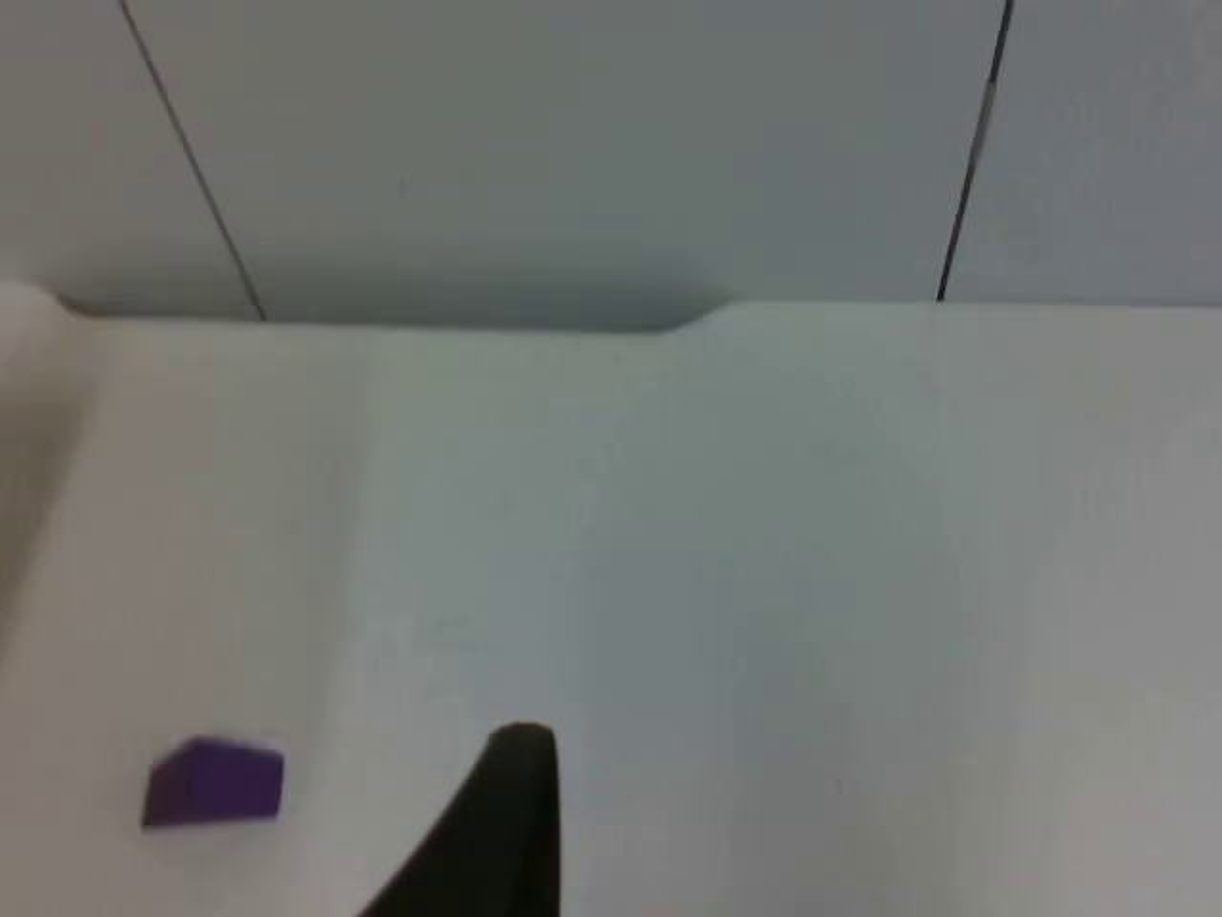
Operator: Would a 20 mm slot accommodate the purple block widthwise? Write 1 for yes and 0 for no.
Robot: 0
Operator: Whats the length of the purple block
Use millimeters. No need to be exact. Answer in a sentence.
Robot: Measured end to end, the purple block is approximately 56 mm.
